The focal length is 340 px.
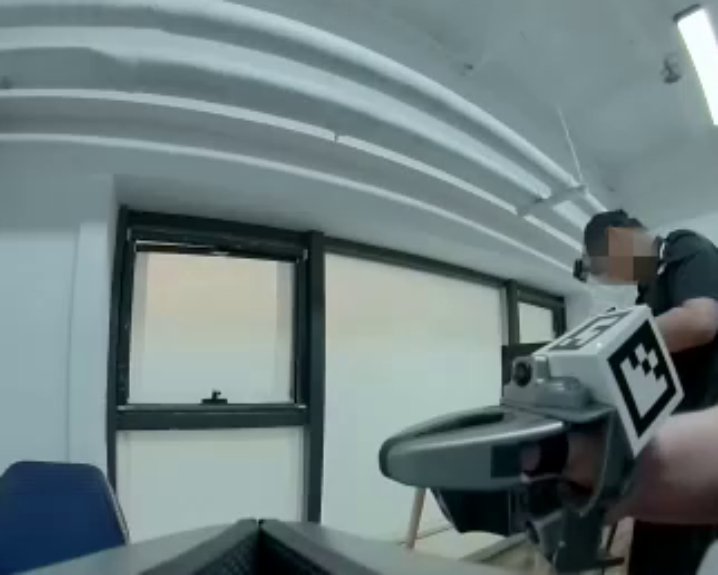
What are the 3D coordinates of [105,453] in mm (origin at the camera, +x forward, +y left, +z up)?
(827, 837, -556)

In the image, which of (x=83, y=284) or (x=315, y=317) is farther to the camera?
(x=315, y=317)

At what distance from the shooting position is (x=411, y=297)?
6.740 ft

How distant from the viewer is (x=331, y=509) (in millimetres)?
1460

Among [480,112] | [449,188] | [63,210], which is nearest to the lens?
[63,210]

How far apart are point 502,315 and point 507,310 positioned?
46mm

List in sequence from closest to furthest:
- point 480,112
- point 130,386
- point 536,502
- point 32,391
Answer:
point 536,502 < point 32,391 < point 130,386 < point 480,112

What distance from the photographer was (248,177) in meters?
1.29

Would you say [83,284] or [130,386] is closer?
[83,284]

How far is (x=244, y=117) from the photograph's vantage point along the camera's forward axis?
46.97 inches

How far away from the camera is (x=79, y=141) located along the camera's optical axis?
942 millimetres

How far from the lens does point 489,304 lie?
2.49 meters

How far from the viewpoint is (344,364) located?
1688mm

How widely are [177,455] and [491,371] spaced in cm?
208.0

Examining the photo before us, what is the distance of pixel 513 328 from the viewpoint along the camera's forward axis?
2.51m

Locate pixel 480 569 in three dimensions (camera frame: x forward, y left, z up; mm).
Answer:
(67, -35, -65)

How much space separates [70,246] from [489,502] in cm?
125.1

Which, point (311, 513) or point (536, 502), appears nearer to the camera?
point (536, 502)

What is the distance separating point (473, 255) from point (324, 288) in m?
1.01

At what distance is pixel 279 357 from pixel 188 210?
79.7cm

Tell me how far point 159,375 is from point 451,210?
1.70 meters

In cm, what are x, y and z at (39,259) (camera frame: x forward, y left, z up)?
(78.3, 100.8, 14.3)

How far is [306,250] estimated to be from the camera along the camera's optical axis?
1.64 m
